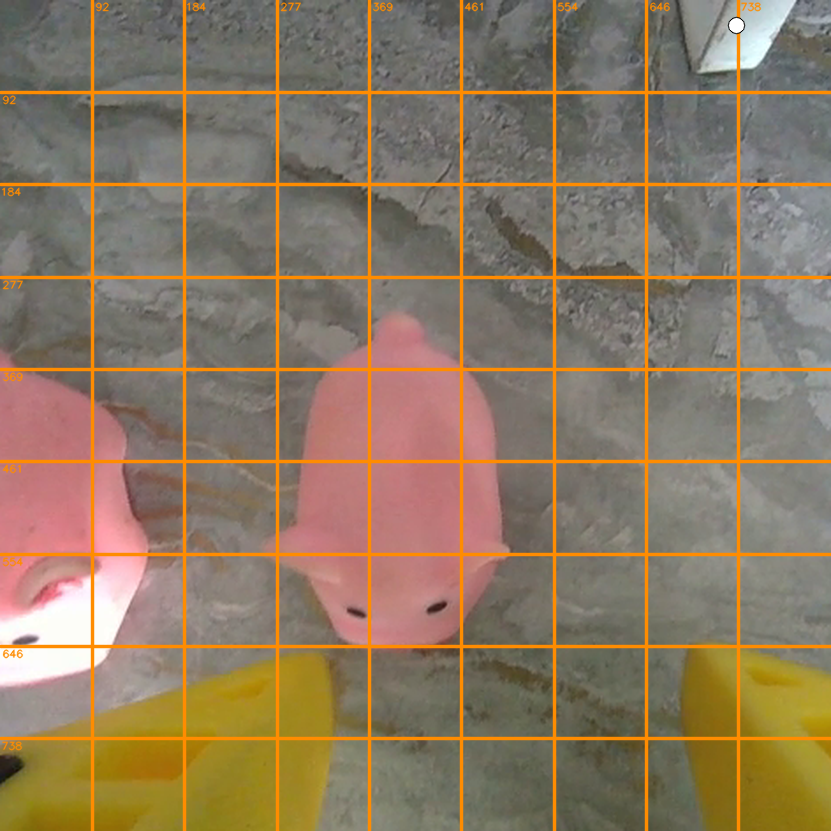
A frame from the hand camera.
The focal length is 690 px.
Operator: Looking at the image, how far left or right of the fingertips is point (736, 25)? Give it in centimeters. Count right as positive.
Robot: 4.0
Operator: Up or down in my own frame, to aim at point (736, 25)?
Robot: up
